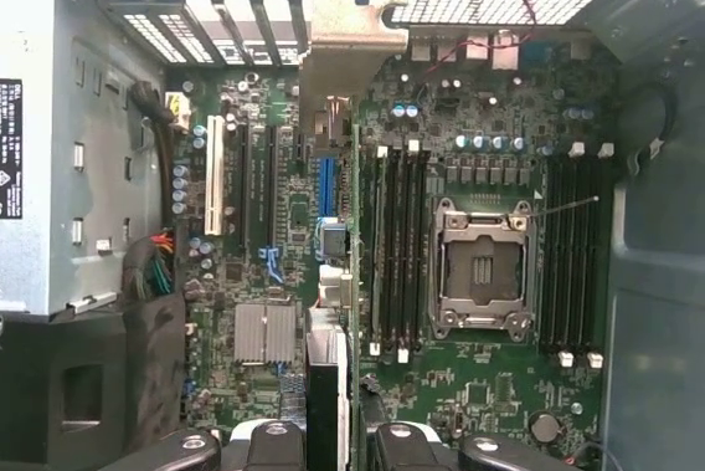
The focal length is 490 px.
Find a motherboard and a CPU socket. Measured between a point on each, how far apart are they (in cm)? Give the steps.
Motherboard: pixel (469, 178), depth ≈ 35.2 cm
CPU socket: pixel (479, 255), depth ≈ 35.4 cm
Difference in the image plane ≈ 5.6 cm
Depth difference = 35.4 − 35.2 = 0.2 cm
Straight-line distance = √(difference in the image plane² + depth difference²) = √(5.6² + 0.2²) = 5.6 cm
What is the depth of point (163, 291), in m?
0.343
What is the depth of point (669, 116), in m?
0.292
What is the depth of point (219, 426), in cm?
37.1
